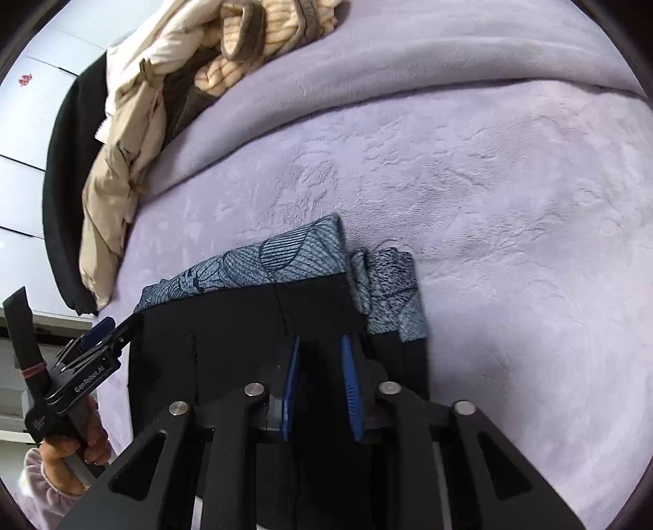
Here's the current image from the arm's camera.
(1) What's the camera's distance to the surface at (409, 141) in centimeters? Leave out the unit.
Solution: 15.4
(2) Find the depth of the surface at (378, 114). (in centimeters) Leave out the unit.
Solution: 17.3
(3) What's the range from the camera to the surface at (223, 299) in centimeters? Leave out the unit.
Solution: 16.7
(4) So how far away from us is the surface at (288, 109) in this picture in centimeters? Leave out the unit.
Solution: 20.3
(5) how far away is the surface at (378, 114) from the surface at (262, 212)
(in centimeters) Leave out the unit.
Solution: 13.1
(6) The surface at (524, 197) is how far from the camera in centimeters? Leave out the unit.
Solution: 11.7
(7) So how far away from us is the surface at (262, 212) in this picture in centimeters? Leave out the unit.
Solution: 21.1
